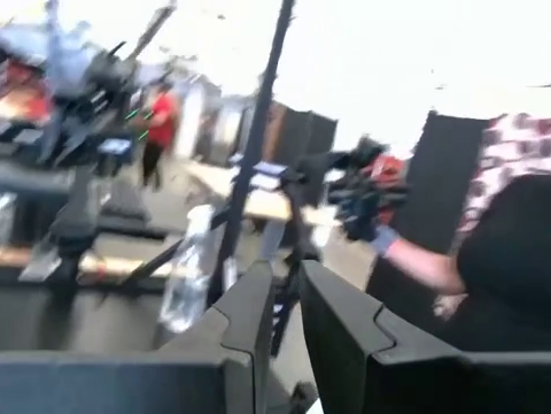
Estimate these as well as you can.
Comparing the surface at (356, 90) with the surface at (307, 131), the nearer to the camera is the surface at (307, 131).
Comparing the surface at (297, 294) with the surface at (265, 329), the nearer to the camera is the surface at (265, 329).
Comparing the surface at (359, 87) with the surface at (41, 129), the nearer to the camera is the surface at (41, 129).
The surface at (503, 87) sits 12 ft from the camera.
